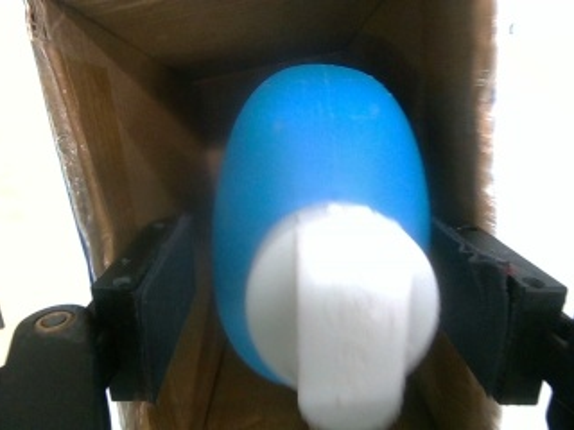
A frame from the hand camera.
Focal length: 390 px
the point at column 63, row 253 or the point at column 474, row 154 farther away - The point at column 63, row 253.
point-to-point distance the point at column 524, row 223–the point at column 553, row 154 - 5 cm.
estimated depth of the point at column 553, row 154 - 26 cm.
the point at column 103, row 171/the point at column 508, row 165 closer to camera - The point at column 103, row 171.
